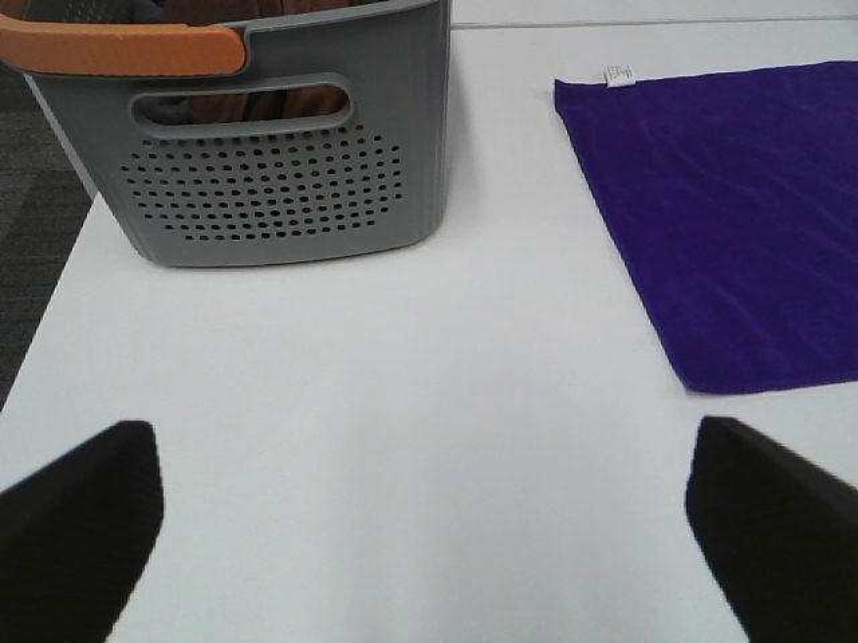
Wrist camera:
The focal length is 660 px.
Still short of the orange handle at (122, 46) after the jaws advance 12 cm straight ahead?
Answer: yes
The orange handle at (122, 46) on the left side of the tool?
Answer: yes
